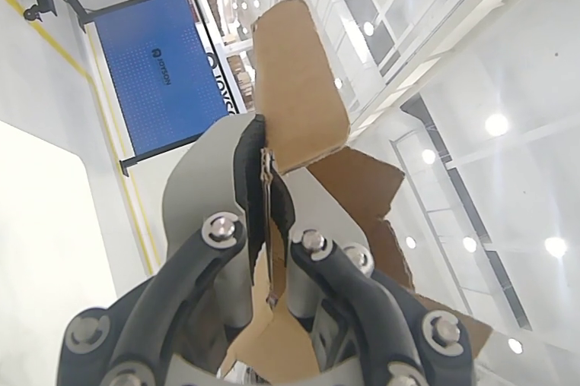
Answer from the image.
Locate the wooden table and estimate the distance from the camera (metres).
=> Can't see any wooden table.
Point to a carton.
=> 300,83
